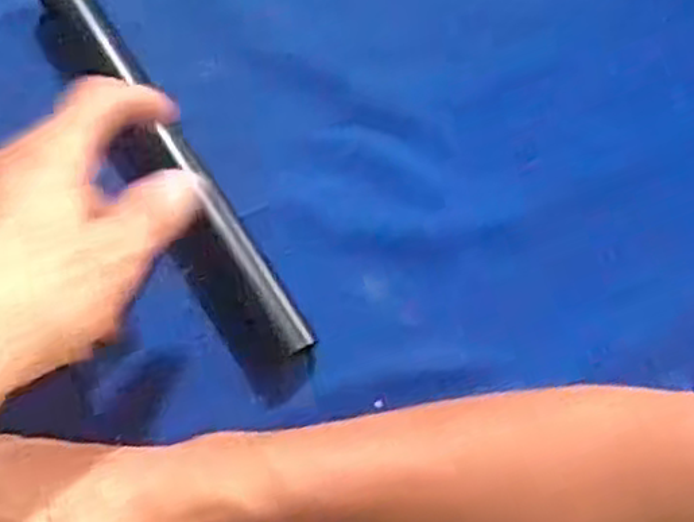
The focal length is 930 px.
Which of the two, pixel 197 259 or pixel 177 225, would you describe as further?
pixel 197 259

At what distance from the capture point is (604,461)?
1.123ft

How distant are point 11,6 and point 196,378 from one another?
0.20 metres

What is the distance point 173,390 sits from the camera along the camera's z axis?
1.360 ft

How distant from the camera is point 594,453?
0.34 m

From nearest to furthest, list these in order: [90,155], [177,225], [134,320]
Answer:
[90,155]
[177,225]
[134,320]

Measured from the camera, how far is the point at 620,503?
1.117ft

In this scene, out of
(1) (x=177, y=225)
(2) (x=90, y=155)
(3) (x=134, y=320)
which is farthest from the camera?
(3) (x=134, y=320)

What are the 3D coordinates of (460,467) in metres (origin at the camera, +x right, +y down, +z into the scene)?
(0.042, 0.076, 0.351)

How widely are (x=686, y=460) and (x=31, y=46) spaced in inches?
13.40

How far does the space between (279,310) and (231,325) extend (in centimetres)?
2.9

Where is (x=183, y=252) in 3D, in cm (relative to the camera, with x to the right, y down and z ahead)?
(-7.5, -0.4, 43.0)

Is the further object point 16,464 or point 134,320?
point 134,320

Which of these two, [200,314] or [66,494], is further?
[200,314]

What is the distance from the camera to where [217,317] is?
426 mm

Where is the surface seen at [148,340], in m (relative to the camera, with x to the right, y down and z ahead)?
(-0.089, 0.035, 0.419)

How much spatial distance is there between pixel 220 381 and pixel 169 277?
0.176 ft

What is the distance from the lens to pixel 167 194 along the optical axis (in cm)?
35.3

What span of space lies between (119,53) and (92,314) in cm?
17.4

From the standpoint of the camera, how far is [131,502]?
0.34 meters

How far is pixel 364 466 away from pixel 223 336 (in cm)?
10.2

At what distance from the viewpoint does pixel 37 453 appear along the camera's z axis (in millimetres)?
357

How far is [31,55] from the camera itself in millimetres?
444
